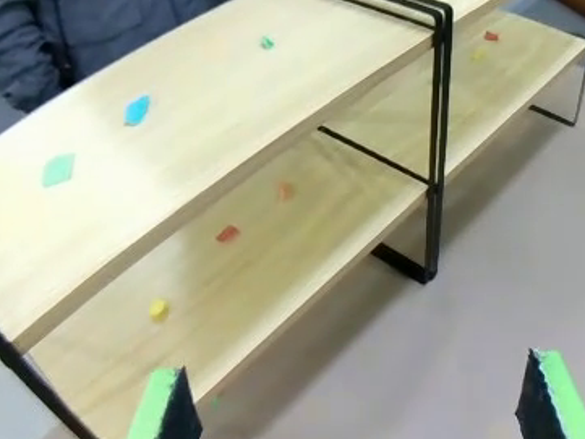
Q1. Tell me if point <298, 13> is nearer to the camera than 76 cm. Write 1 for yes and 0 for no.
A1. 1

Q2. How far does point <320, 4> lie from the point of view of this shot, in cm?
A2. Roughly 51.5 cm

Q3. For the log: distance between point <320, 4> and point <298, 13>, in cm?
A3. Roughly 2.7 cm

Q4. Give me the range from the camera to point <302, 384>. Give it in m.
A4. Roughly 0.628 m

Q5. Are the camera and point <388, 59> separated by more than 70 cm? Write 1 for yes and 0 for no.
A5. 0

